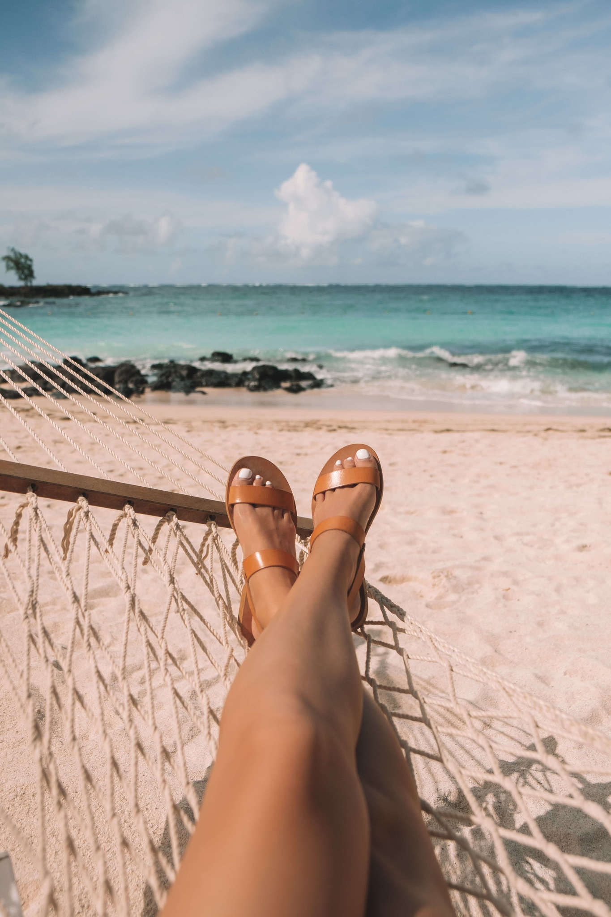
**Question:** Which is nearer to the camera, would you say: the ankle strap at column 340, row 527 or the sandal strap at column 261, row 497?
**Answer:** the ankle strap

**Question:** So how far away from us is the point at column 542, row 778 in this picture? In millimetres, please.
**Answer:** 816mm

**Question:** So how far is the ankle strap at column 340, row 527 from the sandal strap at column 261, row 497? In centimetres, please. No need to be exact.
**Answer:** 16cm

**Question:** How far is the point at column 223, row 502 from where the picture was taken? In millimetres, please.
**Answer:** 994mm

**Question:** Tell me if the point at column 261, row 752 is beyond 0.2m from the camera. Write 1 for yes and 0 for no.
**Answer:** 1

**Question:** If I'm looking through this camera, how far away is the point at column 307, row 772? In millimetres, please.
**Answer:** 472mm

